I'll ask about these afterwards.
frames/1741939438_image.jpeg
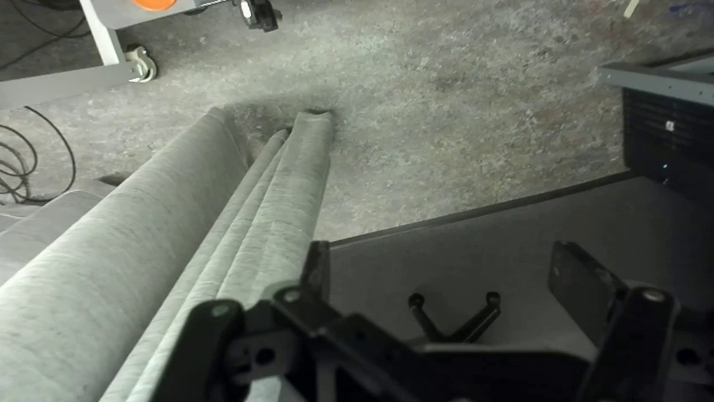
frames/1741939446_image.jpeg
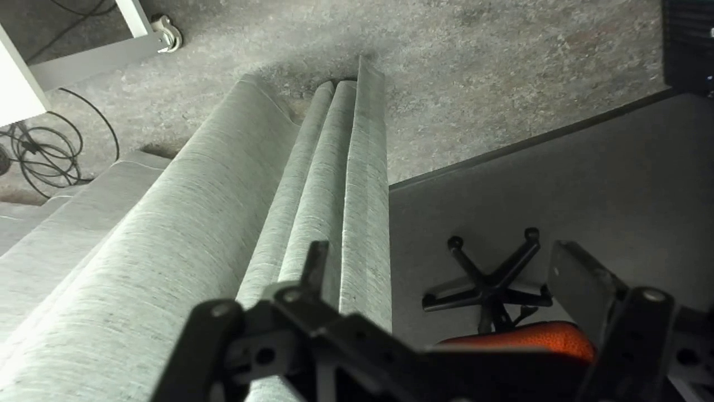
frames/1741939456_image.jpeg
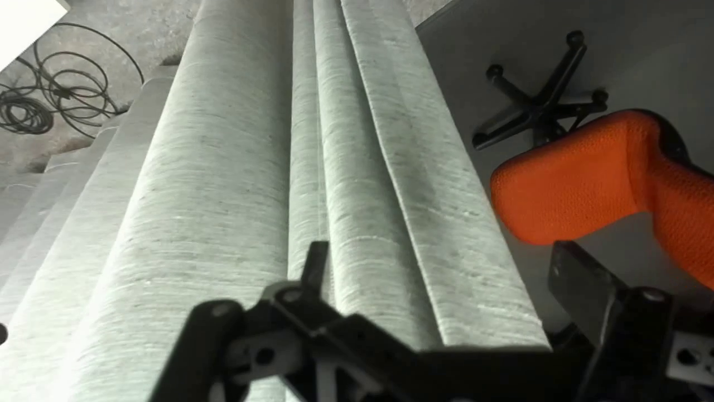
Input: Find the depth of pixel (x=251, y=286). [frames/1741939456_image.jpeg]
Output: Depth: 35 centimeters.
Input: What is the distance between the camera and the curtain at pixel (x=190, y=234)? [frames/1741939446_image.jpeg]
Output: I'd estimate 57 centimeters.
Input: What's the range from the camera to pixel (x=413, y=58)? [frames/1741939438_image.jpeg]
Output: It's about 144 centimeters away.
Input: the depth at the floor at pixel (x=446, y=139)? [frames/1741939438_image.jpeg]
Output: 155 centimeters, roughly.
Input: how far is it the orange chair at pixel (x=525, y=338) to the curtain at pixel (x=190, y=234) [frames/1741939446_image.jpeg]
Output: About 111 centimeters apart.
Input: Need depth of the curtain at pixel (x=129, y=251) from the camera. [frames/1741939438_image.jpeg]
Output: About 59 centimeters from the camera.
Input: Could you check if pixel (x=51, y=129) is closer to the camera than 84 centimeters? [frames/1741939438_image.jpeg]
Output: no
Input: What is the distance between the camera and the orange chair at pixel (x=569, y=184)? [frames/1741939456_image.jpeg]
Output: Somewhere near 139 centimeters.
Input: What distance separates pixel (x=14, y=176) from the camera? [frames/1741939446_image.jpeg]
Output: Approximately 172 centimeters.
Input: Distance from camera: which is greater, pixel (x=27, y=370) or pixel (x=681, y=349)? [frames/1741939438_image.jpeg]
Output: The farther one is pixel (x=27, y=370).
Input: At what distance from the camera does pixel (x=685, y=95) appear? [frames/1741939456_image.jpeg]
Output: The depth is 187 centimeters.
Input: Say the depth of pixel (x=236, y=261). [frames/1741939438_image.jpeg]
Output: That's 48 centimeters.
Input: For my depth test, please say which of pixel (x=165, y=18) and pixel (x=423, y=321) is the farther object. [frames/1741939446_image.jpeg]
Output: Pixel (x=423, y=321) sits farther back.
